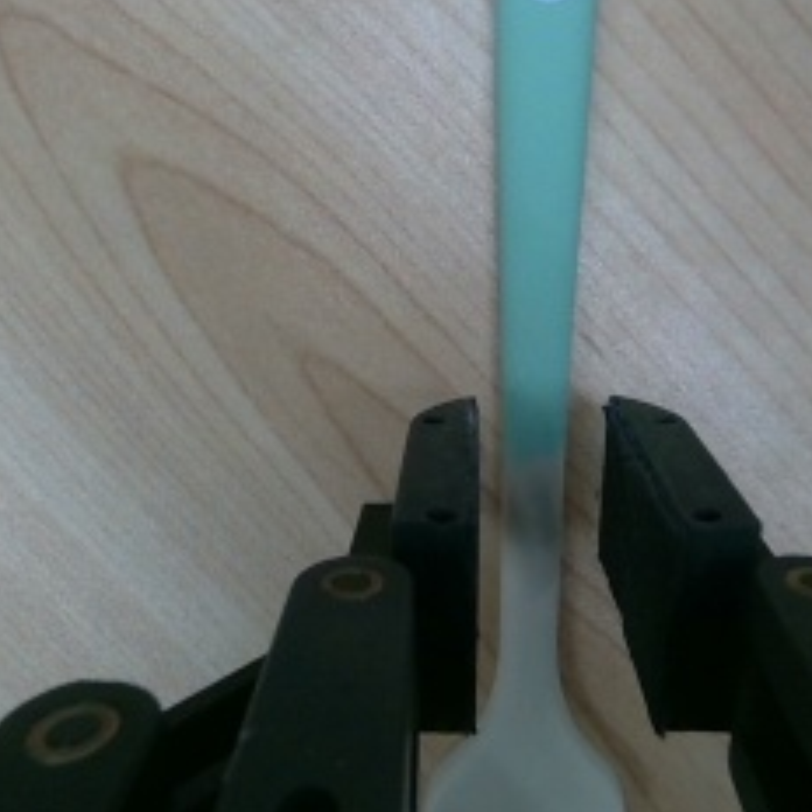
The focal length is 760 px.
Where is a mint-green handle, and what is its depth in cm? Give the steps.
Position in the image: (544, 29)
Opposite edges: (502, 227), (579, 227)
Apparent span = 579 - 502 = 77 px
Physical span ≈ 1.1 cm
Depth = focal length × physical span / apparent span = 760 × 1.1 / 77 = 10.9 cm
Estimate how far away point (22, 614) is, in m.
0.120
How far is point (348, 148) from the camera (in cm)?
11.4
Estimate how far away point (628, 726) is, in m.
0.123
